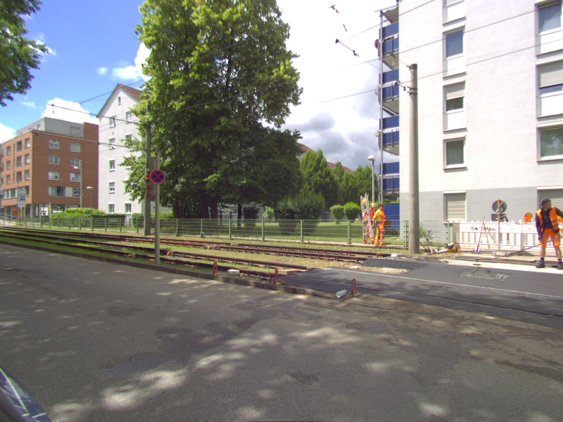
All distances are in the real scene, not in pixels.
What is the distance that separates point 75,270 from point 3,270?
1871 millimetres

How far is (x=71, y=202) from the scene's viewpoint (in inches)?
2632

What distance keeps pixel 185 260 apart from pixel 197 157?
14.7m

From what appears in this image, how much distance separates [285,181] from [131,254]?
1258 centimetres

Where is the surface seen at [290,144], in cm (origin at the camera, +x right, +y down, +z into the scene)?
(69, -460, 2490)

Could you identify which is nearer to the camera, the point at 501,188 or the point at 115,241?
the point at 501,188

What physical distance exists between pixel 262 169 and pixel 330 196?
38909 mm

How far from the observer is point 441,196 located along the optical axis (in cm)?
1806

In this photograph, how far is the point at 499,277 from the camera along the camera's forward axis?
7497 mm

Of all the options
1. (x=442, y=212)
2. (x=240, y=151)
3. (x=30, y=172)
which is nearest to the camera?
(x=442, y=212)

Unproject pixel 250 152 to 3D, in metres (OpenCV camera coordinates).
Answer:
(-2.08, -3.79, 23.51)

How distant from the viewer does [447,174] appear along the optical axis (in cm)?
1792

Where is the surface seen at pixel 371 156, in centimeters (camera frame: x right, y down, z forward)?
(418, -244, 1608)

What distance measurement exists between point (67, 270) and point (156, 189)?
20862 millimetres

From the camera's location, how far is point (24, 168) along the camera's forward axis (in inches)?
2566

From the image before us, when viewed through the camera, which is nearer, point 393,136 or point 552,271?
point 552,271

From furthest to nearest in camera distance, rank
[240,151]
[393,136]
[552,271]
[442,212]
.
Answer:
[240,151]
[393,136]
[442,212]
[552,271]

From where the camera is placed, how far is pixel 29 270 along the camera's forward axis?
9165 mm

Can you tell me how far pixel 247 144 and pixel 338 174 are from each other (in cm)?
4524

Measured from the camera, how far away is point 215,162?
2289cm

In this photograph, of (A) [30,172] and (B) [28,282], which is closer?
(B) [28,282]

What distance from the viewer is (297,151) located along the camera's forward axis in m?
25.6

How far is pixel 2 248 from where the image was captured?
14953mm
